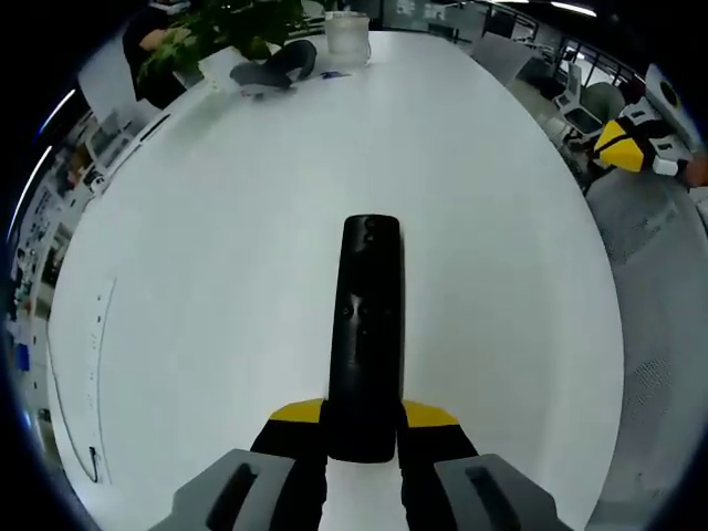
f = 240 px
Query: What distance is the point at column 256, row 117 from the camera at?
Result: About 10in.
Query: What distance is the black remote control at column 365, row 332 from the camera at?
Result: About 5in.
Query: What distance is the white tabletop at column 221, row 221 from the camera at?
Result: About 7in.
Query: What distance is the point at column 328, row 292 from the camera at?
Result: About 6in.
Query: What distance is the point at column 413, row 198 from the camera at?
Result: About 7in.
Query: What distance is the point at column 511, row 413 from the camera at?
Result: About 5in.
